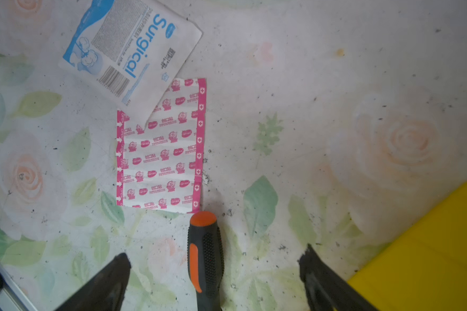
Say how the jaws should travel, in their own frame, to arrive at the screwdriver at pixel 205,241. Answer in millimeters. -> left: 7mm; down: 30mm; forward: 37mm
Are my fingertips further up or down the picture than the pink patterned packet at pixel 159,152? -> down
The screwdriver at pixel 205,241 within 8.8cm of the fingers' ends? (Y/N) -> Y
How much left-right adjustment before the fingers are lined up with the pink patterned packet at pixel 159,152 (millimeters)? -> left: 52mm
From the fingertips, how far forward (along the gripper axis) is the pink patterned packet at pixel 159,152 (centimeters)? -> approx. 9.3cm
